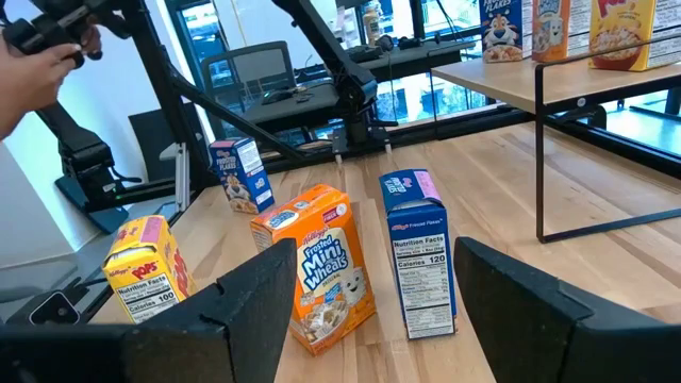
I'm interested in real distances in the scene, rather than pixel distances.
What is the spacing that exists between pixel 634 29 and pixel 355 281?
1.159ft

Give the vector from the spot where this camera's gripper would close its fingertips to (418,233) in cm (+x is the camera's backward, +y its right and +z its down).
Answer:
(-13.1, 3.8, 1.0)

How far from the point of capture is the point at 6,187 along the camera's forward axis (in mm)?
2450

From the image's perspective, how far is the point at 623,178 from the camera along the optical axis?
449 mm

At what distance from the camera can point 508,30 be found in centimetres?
53.3

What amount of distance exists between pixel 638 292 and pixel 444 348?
0.559ft

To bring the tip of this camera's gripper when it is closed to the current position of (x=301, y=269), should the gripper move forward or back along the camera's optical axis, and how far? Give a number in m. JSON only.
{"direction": "forward", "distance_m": 0.157}

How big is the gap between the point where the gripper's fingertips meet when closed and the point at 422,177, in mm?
176

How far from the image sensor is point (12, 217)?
253.9cm

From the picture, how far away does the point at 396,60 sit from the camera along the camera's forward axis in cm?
109.9

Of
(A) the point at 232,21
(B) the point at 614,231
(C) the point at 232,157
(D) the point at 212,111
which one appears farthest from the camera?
(A) the point at 232,21

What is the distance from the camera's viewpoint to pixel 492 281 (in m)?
0.083

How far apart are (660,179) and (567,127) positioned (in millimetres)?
228

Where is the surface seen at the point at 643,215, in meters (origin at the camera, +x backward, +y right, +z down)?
(-0.373, 0.320, 0.025)

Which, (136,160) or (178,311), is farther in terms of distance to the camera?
(136,160)

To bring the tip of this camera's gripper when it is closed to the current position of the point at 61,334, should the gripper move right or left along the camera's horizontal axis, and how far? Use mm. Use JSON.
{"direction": "left", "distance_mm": 40}

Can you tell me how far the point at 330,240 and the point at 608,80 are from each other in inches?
12.31

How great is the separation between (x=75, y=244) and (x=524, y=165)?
3298 millimetres

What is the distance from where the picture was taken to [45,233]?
261.7cm

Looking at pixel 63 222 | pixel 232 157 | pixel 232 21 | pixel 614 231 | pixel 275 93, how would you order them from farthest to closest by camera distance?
pixel 232 21 → pixel 63 222 → pixel 275 93 → pixel 232 157 → pixel 614 231

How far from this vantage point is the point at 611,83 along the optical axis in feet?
1.056

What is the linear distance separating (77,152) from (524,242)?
2.809 feet

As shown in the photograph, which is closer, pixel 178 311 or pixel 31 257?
pixel 178 311

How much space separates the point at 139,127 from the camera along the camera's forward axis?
3.453m

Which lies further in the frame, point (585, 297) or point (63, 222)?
point (63, 222)

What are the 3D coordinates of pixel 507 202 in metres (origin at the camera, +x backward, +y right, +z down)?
(-0.455, 0.209, 0.013)

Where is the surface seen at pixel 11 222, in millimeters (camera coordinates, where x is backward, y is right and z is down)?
(-2553, -2512, 226)
